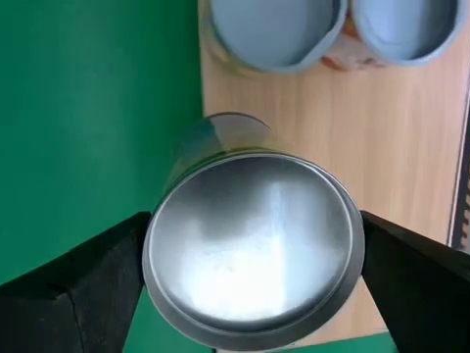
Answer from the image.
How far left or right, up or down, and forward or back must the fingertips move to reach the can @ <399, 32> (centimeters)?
Right: 7.7 cm, then up: 6.8 cm, then forward: 8.5 cm
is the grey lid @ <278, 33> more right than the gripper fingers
Yes
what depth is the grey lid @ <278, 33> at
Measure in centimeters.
~15.4 cm
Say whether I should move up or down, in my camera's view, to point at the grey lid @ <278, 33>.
Up
